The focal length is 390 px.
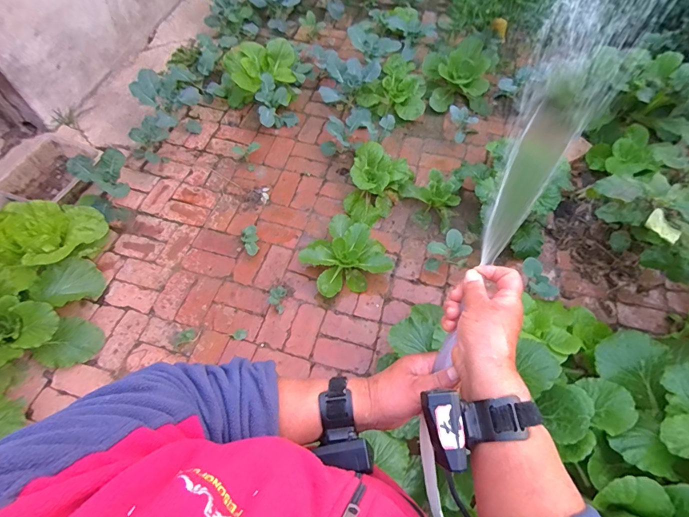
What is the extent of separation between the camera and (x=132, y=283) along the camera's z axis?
1.515 m

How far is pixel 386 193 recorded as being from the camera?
5.950 ft

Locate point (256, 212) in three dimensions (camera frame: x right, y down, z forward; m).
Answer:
(-0.396, -0.209, 1.741)

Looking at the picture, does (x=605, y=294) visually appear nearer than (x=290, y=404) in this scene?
No

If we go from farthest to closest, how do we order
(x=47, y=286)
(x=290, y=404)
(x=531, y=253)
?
(x=531, y=253) → (x=47, y=286) → (x=290, y=404)

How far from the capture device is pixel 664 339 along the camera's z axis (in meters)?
1.424

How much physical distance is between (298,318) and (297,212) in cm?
50.0

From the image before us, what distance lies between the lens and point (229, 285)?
60.93 inches

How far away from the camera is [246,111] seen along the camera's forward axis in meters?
2.055

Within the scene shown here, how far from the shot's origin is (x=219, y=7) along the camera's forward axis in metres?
2.198

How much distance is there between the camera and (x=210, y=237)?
5.399 feet

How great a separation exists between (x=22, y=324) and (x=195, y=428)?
4.247 feet

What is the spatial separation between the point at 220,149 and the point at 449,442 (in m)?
1.836

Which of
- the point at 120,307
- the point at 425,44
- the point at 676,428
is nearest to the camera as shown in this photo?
the point at 676,428

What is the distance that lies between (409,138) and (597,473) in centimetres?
159.0

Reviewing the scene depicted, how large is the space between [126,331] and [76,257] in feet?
1.050

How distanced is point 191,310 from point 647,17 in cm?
274.8

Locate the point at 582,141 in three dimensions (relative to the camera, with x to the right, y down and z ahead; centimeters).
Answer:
(113.3, -55.8, 183.3)

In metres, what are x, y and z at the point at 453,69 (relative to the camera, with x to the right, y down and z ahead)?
(0.594, -1.034, 2.105)

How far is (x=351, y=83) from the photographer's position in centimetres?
197.9

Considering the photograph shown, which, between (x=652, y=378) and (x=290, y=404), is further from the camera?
(x=652, y=378)

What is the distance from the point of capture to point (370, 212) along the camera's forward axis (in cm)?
176.1

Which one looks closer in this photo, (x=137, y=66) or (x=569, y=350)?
(x=569, y=350)
